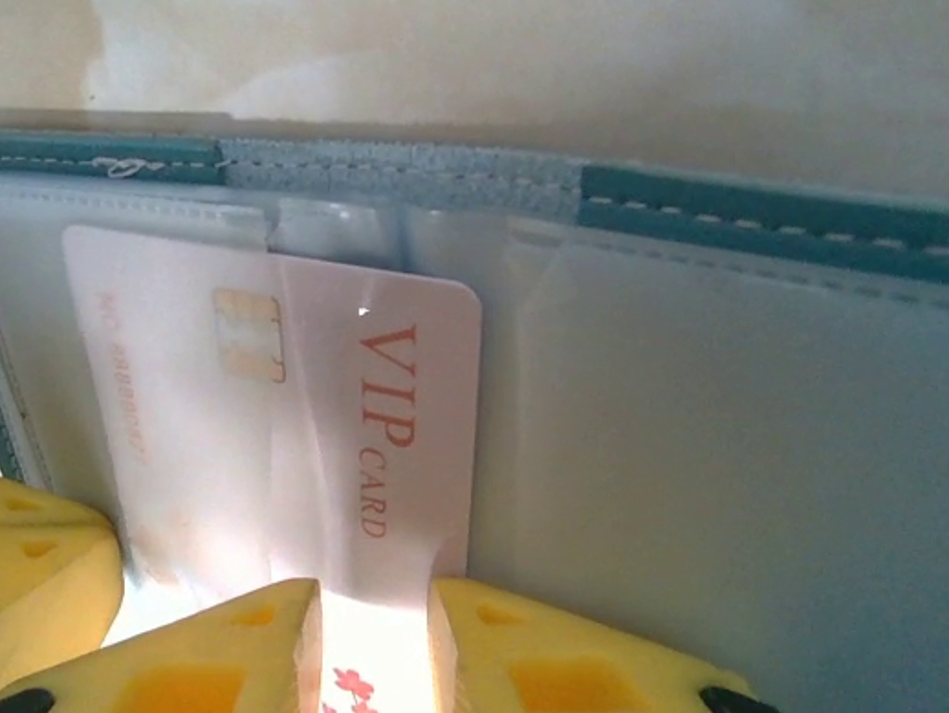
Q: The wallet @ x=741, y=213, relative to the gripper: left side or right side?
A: right
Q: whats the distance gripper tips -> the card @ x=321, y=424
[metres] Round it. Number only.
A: 0.03
